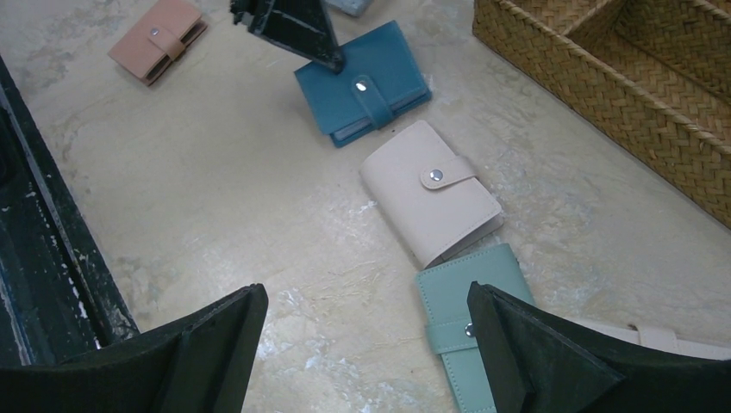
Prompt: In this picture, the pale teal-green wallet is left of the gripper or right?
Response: Right

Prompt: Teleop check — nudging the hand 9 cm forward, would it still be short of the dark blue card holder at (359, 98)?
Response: Yes

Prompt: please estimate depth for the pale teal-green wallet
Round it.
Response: 27 cm

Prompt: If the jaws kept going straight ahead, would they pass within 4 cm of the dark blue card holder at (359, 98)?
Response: Yes

